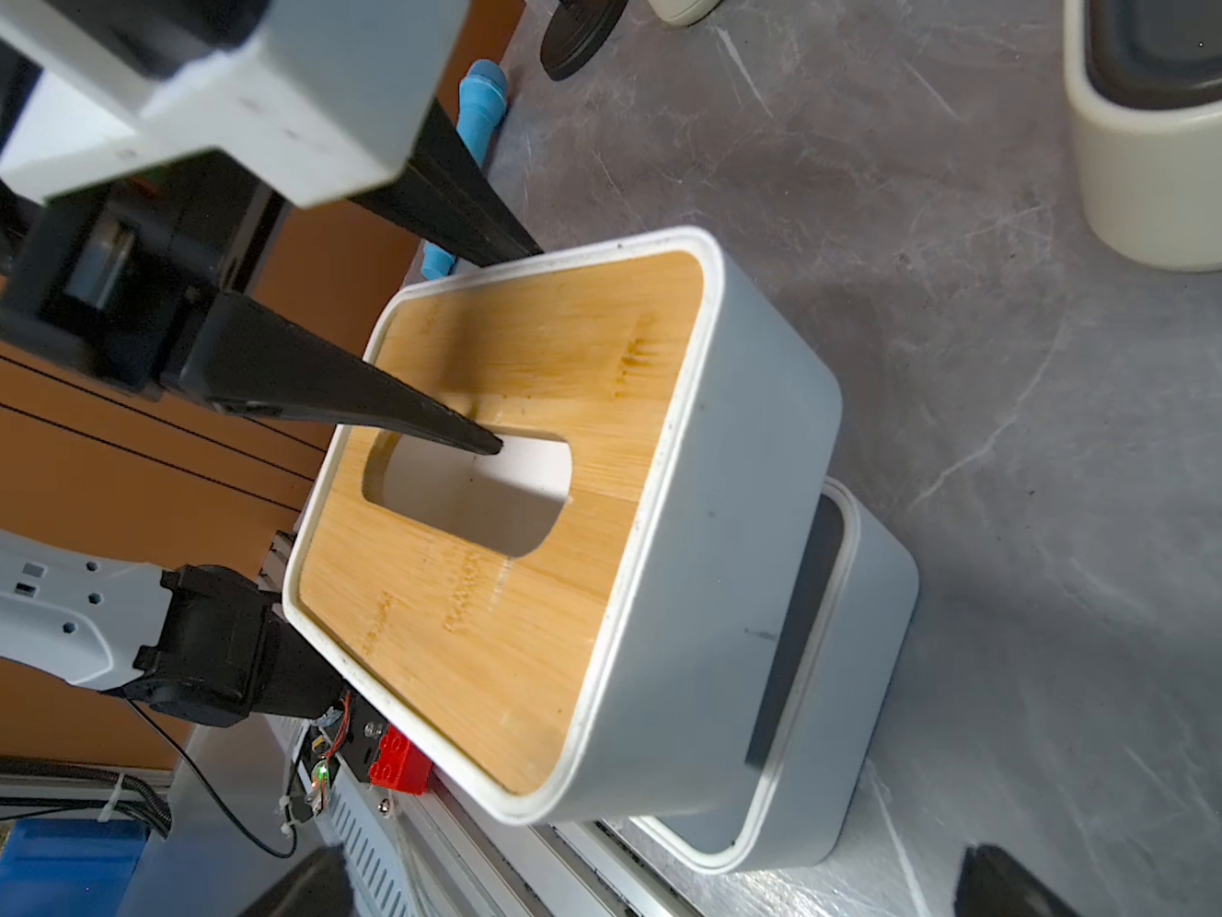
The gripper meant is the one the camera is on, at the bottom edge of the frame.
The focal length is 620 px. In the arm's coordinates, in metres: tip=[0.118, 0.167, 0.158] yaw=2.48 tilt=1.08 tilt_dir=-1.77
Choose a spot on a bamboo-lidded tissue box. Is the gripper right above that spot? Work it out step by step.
Bamboo-lidded tissue box: pixel (541, 597)
Going straight down, the gripper lands at: (958, 865)
Gap right in the image ≈ -0.036 m
Gap up in the image ≈ 0.052 m
Image right, in the arm's axes = (cos(yaw), sin(yaw)) = (cos(2.48), sin(2.48)) = (-0.789, 0.614)
Image up, in the arm's axes = (-sin(yaw), cos(yaw)) = (-0.614, -0.789)
Move = gap right × image right + gap up × image up = -0.036 × (-0.789, 0.614) + 0.052 × (-0.614, -0.789) = (-0.004, -0.063) m
New position = tip + move = (0.118, 0.167) + (-0.004, -0.063) = (0.114, 0.104) m
Length of the move = √((-0.004)² + (-0.063)²) = 0.063 m
Lined up (within 0.02 m)? 0.063 ≥ 0.02, so no
